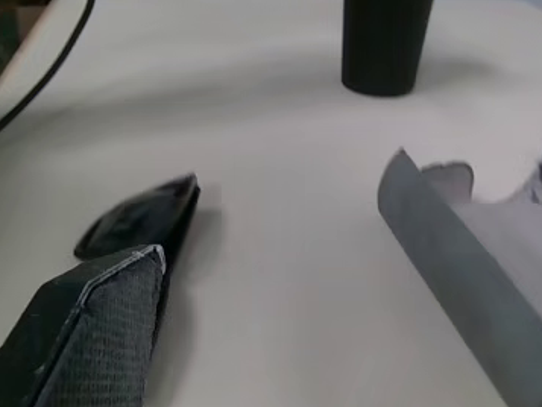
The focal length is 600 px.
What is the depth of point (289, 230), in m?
0.305
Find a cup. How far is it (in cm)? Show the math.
Position in the image: (387, 18)
Edges: (345, 9), (430, 9)
Size in pixels = 430 - 345 = 85 px
Actual size ~ 6.2 cm
Depth = focal length * actual size / size in pixels = 600 * 6.2 / 85 = 43.8 cm
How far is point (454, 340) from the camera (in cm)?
24.6
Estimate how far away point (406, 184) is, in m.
0.293
